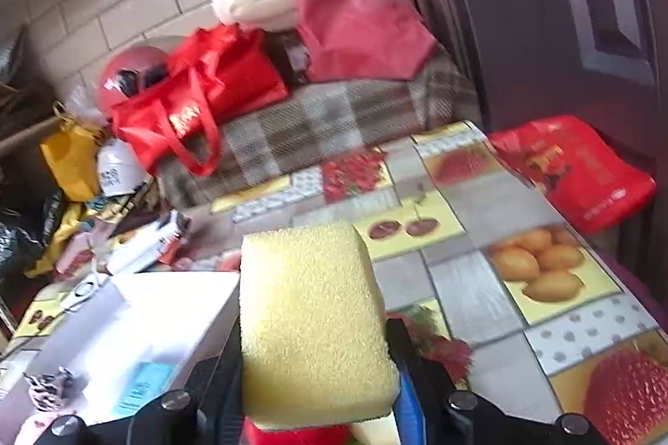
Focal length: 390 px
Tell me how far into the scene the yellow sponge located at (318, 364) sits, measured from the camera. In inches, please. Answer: 3.7 in
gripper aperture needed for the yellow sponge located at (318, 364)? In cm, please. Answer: 3.9 cm
